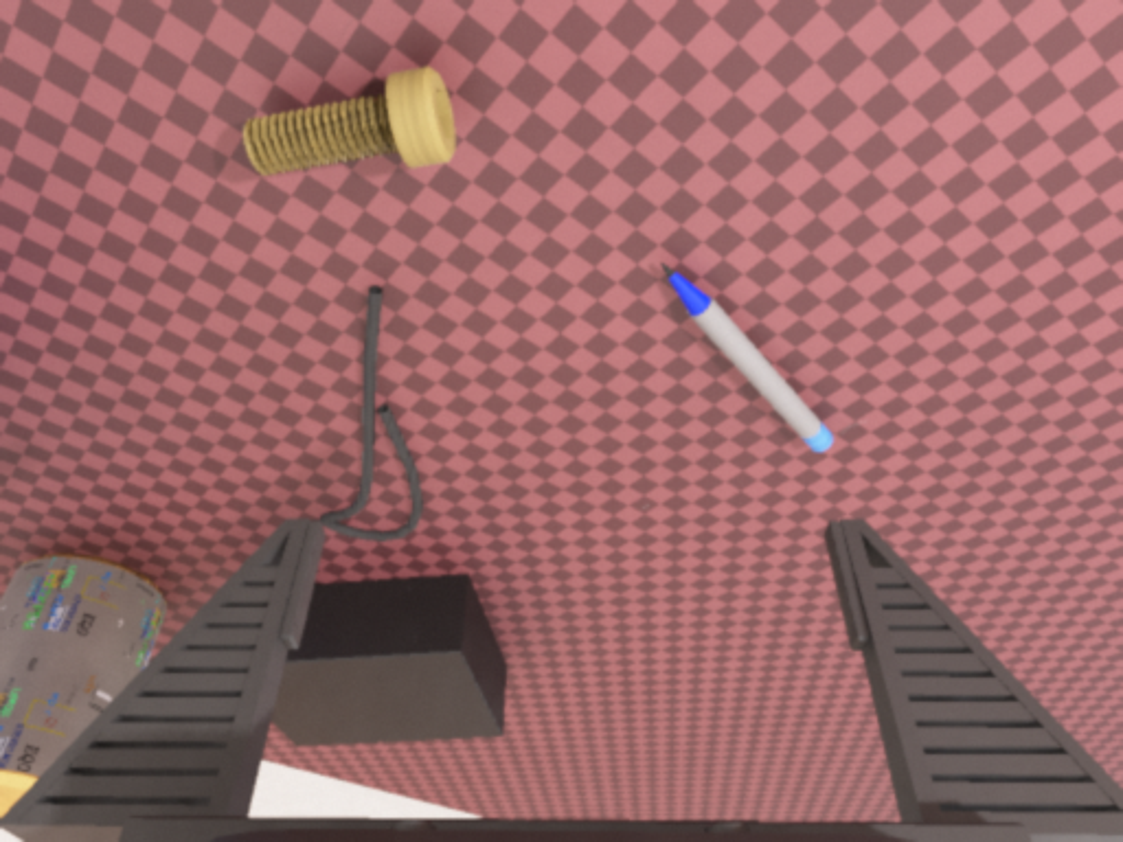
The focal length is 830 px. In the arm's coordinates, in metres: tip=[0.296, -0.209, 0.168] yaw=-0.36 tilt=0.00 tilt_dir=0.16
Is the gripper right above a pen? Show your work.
Pen: pixel (751, 362)
Where the gripper would land: (572, 111)
Offset right in the image ~ 0.063 m
Offset up in the image ~ -0.092 m
Image right, in the arm's axes = (cos(yaw), sin(yaw)) = (cos(-0.36), sin(-0.36)) = (0.936, -0.352)
Image up, in the arm's axes = (-sin(yaw), cos(yaw)) = (0.352, 0.936)
Move = offset right * image right + offset up * image up = 0.063 * (0.936, -0.352) + (-0.092) * (0.352, 0.936) = (0.027, -0.108) m
Goal = tip + move = (0.296, -0.209) + (0.027, -0.108) = (0.323, -0.317) m
Length of the move = sqrt(0.027**2 + (-0.108)**2) = 0.111 m
Lined up (within 0.02 m)? 0.111 >= 0.02, so no
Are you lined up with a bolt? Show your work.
Bolt: pixel (360, 128)
Where the gripper would land: (572, 111)
Offset right in the image ~ -0.057 m
Offset up in the image ~ 0.005 m (measured parallel to the ground, though from here the point appears below the landing spot)
Image right, in the arm's axes = (cos(yaw), sin(yaw)) = (cos(-0.36), sin(-0.36)) = (0.936, -0.352)
Image up, in the arm's axes = (-sin(yaw), cos(yaw)) = (0.352, 0.936)
Move = offset right * image right + offset up * image up = -0.057 * (0.936, -0.352) + 0.005 * (0.352, 0.936) = (-0.052, 0.025) m
Goal = tip + move = (0.296, -0.209) + (-0.052, 0.025) = (0.244, -0.184) m
Length of the move = sqrt((-0.052)**2 + 0.025**2) = 0.058 m
Lined up (within 0.02 m)? 0.058 >= 0.02, so no
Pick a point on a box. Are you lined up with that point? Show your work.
Box: pixel (393, 665)
Where the gripper would land: (572, 111)
Offset right in the image ~ -0.089 m
Offset up in the image ~ -0.261 m
Image right, in the arm's axes = (cos(yaw), sin(yaw)) = (cos(-0.36), sin(-0.36)) = (0.936, -0.352)
Image up, in the arm's axes = (-sin(yaw), cos(yaw)) = (0.352, 0.936)
Move = offset right * image right + offset up * image up = -0.089 * (0.936, -0.352) + (-0.261) * (0.352, 0.936) = (-0.175, -0.213) m
Goal = tip + move = (0.296, -0.209) + (-0.175, -0.213) = (0.121, -0.422) m
Length of the move = sqrt((-0.175)**2 + (-0.213)**2) = 0.276 m
Lined up (within 0.02 m)? 0.276 >= 0.02, so no
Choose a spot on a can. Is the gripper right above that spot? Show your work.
Can: pixel (66, 656)
Where the gripper would land: (572, 111)
Offset right in the image ~ -0.231 m
Offset up in the image ~ -0.232 m
Image right, in the arm's axes = (cos(yaw), sin(yaw)) = (cos(-0.36), sin(-0.36)) = (0.936, -0.352)
Image up, in the arm's axes = (-sin(yaw), cos(yaw)) = (0.352, 0.936)
Move = offset right * image right + offset up * image up = -0.231 * (0.936, -0.352) + (-0.232) * (0.352, 0.936) = (-0.298, -0.136) m
Goal = tip + move = (0.296, -0.209) + (-0.298, -0.136) = (-0.002, -0.345) m
Length of the move = sqrt((-0.298)**2 + (-0.136)**2) = 0.328 m
Lined up (within 0.02 m)? 0.328 >= 0.02, so no
